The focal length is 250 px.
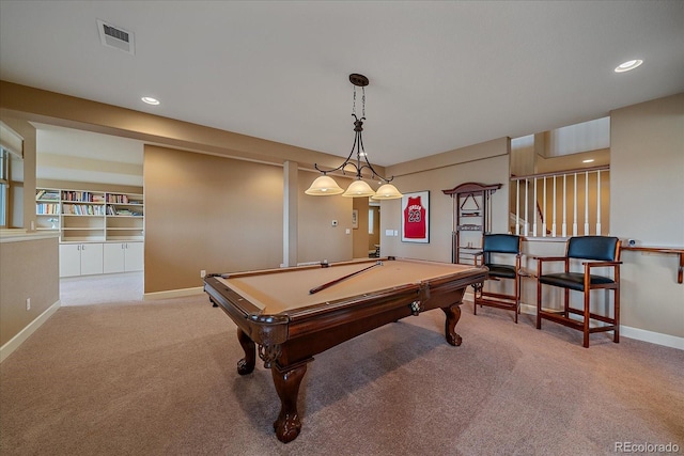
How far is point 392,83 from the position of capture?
2.38 m

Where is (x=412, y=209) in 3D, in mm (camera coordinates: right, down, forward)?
(1376, -357, 5008)

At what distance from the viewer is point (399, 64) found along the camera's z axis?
2113 millimetres

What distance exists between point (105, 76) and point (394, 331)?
12.4 feet

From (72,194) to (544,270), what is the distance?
30.1ft

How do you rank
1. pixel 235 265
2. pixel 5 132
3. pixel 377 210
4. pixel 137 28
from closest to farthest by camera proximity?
pixel 137 28 → pixel 5 132 → pixel 235 265 → pixel 377 210

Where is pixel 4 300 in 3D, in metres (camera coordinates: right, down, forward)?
(-3.13, 0.67, 2.37)

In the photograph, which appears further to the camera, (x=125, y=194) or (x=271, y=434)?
(x=125, y=194)

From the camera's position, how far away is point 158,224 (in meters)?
4.11

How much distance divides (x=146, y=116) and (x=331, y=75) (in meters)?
2.36

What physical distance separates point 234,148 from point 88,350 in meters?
2.74

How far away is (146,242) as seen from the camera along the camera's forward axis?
404 centimetres

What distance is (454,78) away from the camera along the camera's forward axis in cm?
230

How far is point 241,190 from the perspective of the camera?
4.82m

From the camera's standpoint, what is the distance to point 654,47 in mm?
1884

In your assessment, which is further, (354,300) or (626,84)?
(626,84)

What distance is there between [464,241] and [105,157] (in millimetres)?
6741

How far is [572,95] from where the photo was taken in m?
2.57

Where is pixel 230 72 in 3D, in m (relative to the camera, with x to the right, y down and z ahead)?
(-0.98, -1.37, 2.23)

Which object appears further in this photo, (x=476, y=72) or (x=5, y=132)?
(x=5, y=132)

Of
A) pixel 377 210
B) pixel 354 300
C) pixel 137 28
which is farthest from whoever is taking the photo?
pixel 377 210

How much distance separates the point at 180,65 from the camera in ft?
7.07

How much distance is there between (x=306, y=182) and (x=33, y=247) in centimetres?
393
